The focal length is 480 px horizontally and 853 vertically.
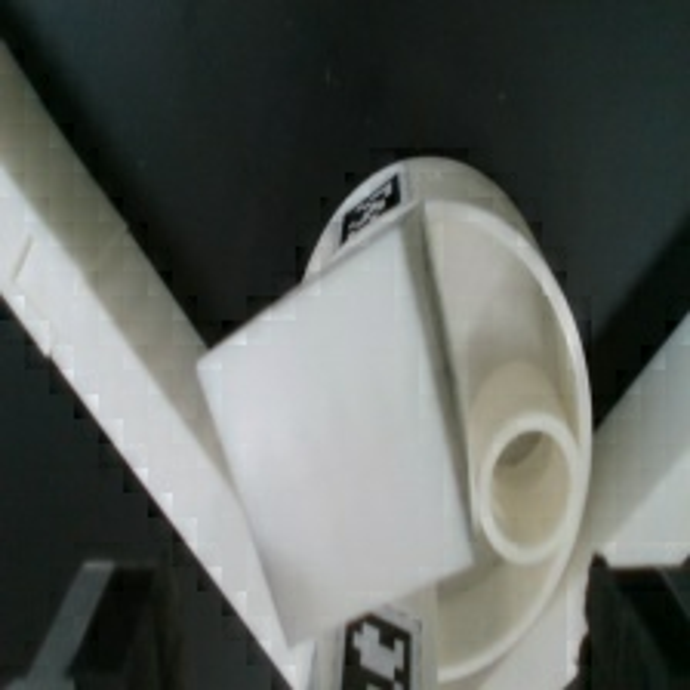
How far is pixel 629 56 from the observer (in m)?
0.155

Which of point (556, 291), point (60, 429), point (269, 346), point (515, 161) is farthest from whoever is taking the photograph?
point (60, 429)

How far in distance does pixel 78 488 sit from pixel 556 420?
184 mm

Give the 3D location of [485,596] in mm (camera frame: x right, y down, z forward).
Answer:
(52, 55, 186)

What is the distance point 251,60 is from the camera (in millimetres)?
159

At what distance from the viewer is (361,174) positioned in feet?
0.547

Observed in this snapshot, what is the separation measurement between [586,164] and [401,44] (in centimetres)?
6.6

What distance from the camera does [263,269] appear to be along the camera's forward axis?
176 millimetres

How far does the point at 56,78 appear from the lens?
0.537ft

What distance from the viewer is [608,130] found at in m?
0.160

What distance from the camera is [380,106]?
0.529 feet

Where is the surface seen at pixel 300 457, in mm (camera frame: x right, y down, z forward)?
(-8, 11, 81)

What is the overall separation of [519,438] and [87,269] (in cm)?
15.1

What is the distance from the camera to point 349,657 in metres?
0.136

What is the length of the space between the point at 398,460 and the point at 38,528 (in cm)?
19.3

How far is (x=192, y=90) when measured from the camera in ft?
0.534

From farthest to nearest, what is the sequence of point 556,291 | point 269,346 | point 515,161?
point 515,161, point 556,291, point 269,346

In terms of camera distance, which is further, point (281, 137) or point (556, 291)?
point (281, 137)

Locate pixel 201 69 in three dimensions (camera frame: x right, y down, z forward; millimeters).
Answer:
(-49, -50, 161)

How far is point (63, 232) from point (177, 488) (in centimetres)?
5.7

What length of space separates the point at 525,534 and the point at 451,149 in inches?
3.04

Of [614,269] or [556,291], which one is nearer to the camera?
[556,291]
